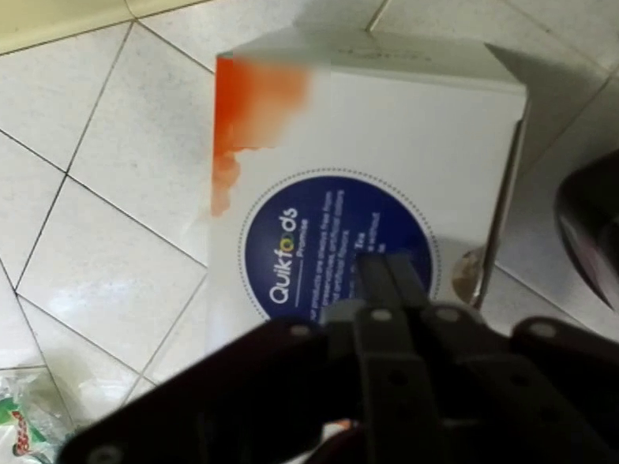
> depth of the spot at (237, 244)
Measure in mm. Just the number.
205
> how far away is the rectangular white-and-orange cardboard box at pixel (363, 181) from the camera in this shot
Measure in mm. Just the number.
186
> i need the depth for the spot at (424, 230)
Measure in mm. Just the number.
188
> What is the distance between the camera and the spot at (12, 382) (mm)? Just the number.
427
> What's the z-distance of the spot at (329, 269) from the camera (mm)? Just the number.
200
